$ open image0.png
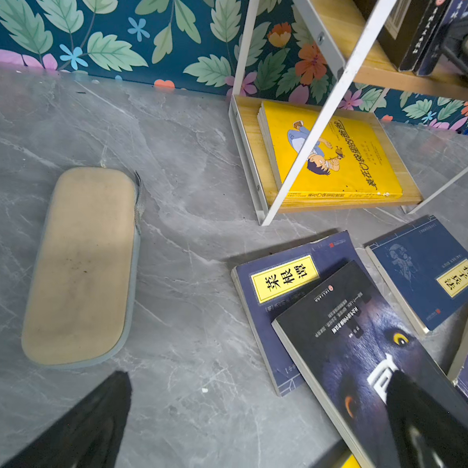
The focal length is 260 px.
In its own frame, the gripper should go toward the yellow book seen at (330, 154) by 4.3 inches to the right and 0.6 inches up.
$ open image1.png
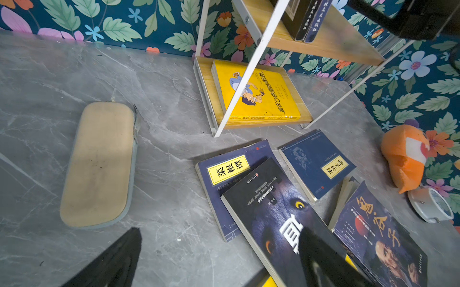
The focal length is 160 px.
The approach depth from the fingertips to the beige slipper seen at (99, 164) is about 4.8 inches.
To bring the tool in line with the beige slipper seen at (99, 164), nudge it left.
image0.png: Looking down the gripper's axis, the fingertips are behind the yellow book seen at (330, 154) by 13.3 inches.
